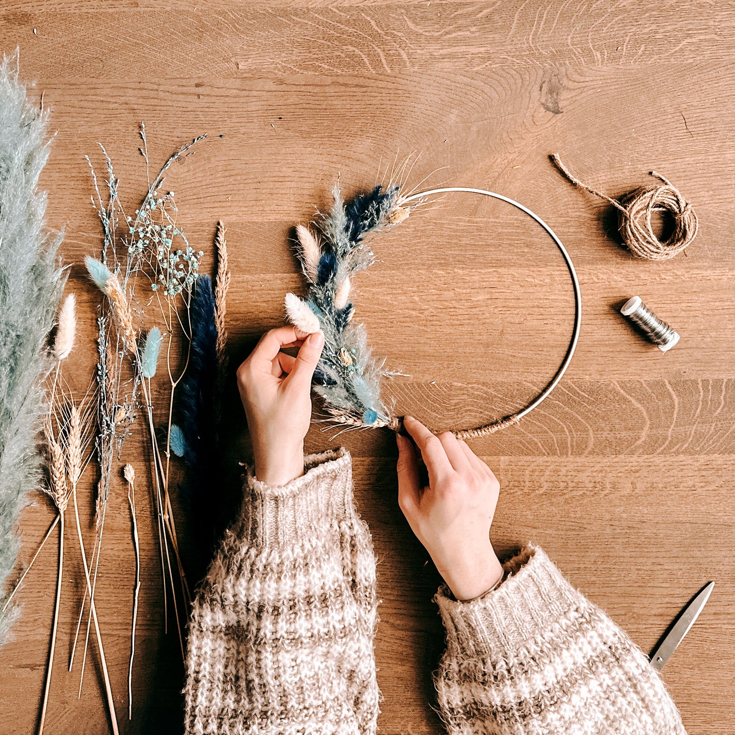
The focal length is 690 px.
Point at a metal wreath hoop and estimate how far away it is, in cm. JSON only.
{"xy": [575, 330], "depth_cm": 67.9}
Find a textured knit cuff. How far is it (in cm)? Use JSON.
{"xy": [508, 608], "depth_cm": 63.4}
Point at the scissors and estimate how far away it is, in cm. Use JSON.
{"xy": [680, 627], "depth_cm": 67.2}
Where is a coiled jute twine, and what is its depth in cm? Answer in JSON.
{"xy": [642, 213], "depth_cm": 66.8}
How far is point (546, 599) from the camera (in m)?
0.642
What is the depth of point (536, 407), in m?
0.684
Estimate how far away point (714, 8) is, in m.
0.671
